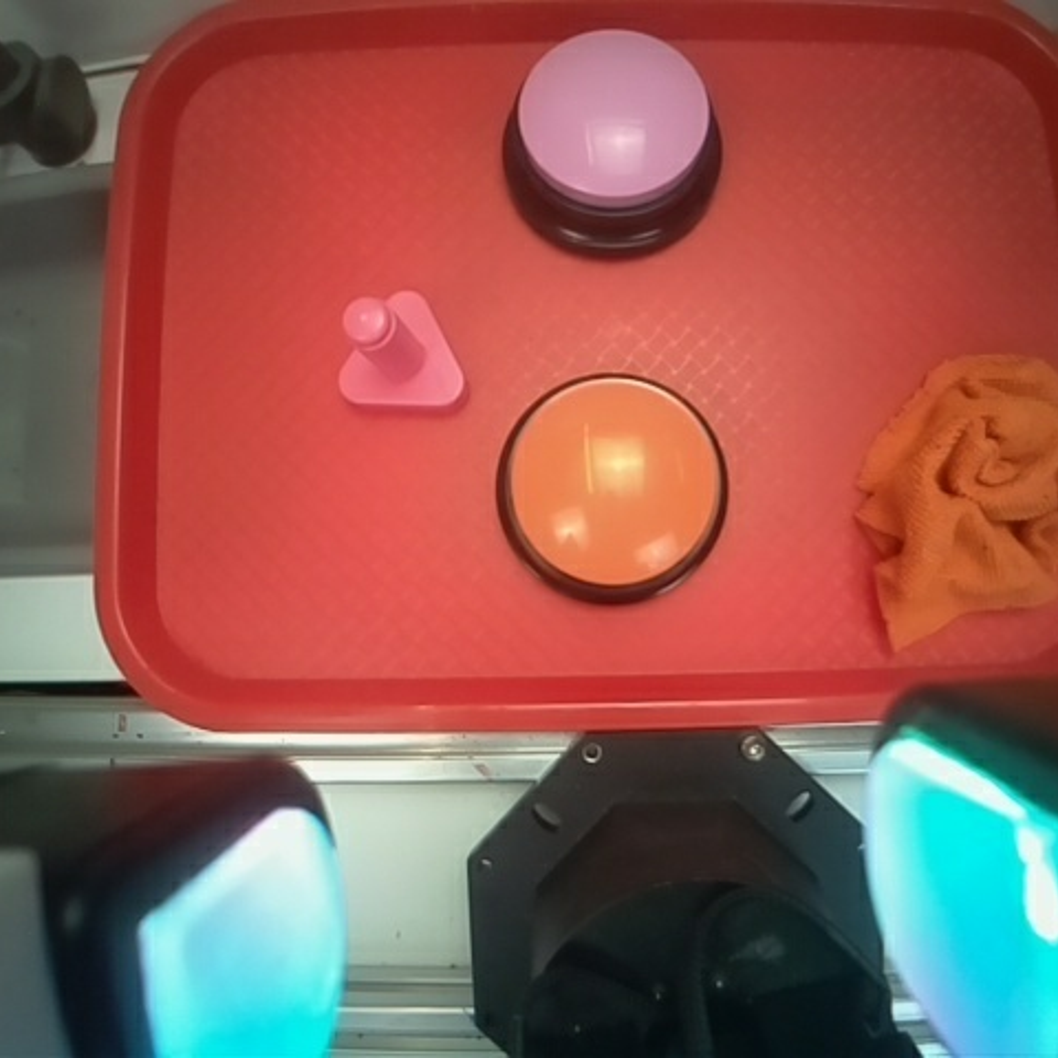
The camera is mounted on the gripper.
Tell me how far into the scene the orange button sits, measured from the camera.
Roughly 243 millimetres.
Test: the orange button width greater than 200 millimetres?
No.
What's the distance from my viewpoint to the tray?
Roughly 266 millimetres.
